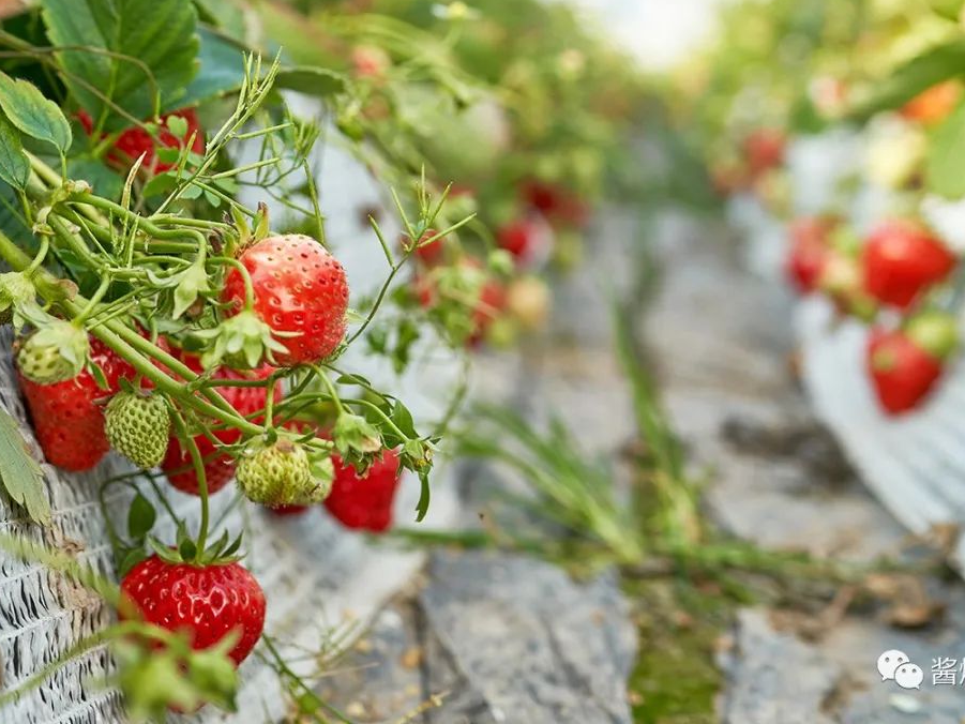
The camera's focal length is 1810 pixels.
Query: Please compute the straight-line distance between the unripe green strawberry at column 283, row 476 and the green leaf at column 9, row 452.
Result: approx 0.074 metres
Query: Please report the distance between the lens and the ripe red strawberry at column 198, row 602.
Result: 0.439 metres, roughly.
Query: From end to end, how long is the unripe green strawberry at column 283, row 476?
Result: Estimated 0.021 metres.
